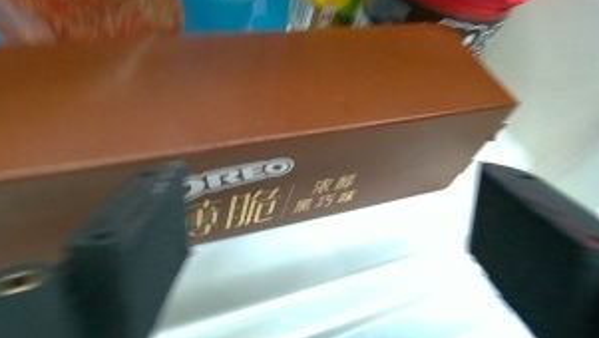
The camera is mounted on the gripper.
- Calculate the distance from point (217, 321) to the long brown cardboard box at (166, 126).
- 7.2cm
- How far is point (363, 283) from point (317, 52)?
- 8.3cm
- Estimate the distance that separates point (492, 211) and point (494, 130).
- 8.1cm
- How far from the camera would you say the long brown cardboard box at (166, 126) is?
- 9.5cm
- Of point (217, 321) and point (363, 283), which one is farther from the camera?
- point (363, 283)
- Can you measure point (329, 8) to point (229, 209)?
- 14.2cm
